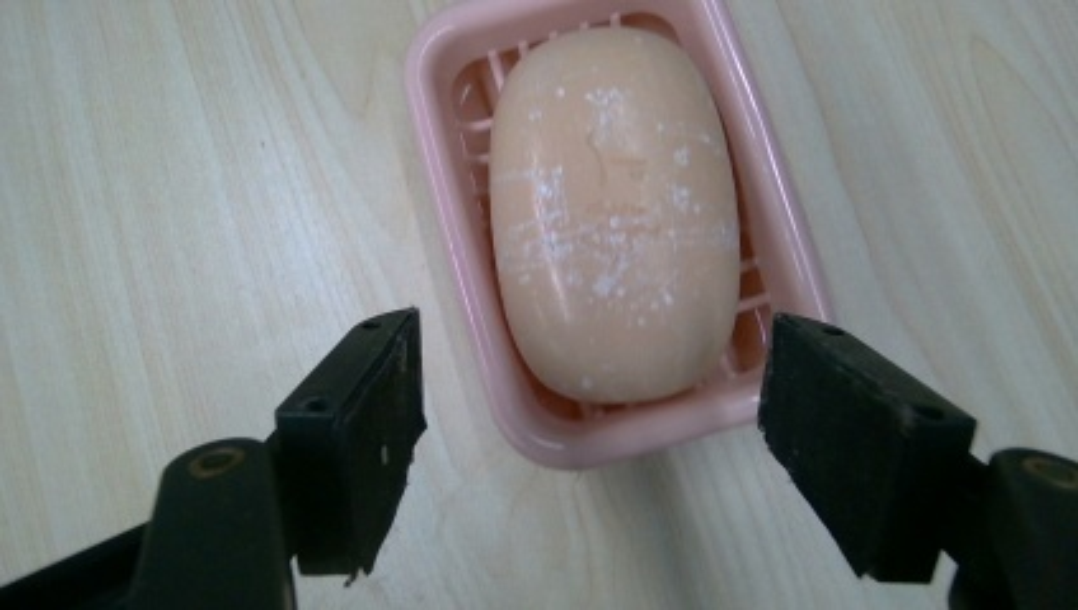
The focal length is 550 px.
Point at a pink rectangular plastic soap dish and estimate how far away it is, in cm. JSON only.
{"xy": [476, 36], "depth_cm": 14.4}
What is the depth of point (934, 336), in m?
0.161
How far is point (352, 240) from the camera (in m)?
0.173
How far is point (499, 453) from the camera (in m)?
0.164
